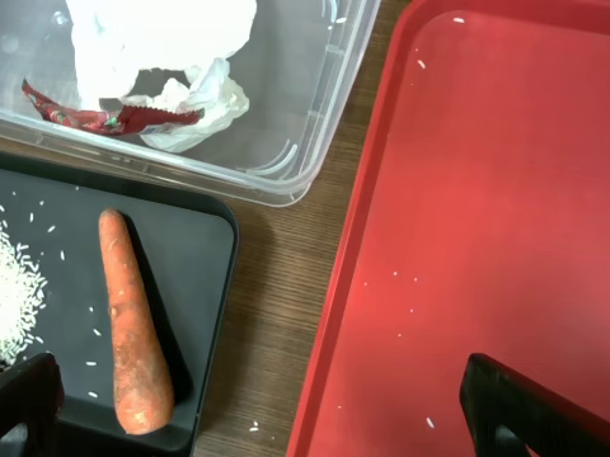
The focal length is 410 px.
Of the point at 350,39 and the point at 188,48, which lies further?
the point at 350,39

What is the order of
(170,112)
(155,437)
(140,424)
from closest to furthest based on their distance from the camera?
(170,112), (140,424), (155,437)

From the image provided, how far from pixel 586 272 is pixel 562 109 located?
0.107m

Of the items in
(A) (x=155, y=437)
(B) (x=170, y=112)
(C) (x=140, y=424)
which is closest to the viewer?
(B) (x=170, y=112)

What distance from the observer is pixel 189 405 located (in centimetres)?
27.4

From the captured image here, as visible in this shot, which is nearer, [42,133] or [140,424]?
[140,424]

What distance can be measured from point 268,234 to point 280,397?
0.111 m

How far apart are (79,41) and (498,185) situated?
295mm

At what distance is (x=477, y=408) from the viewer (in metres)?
0.093

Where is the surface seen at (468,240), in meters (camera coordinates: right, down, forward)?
(0.106, 0.008, 0.281)

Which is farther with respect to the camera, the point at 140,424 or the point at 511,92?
the point at 511,92

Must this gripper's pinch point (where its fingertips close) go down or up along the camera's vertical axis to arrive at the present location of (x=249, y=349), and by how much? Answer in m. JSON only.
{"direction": "down", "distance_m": 0.049}

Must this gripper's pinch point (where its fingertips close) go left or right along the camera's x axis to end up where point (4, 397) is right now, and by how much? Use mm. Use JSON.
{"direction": "left", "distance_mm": 45}

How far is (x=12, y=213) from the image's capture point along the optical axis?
0.279 metres

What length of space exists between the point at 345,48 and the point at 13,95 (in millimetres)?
243

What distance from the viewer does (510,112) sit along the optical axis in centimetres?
28.5

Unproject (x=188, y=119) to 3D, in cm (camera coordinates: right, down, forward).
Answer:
(-6.6, -6.2, 22.9)

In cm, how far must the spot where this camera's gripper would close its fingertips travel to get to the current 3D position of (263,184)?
18.9

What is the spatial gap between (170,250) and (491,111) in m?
0.235

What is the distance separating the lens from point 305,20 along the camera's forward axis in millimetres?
287

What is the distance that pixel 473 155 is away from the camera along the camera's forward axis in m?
0.284

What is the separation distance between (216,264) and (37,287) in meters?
0.131

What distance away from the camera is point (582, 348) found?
0.277m

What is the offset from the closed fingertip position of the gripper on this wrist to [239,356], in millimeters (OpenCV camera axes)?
(-35, 53, 184)

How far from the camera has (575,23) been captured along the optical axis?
28.6 cm

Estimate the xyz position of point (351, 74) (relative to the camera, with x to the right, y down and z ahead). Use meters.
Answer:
(0.031, -0.104, 0.282)

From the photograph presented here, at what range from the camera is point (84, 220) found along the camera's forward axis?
0.918ft
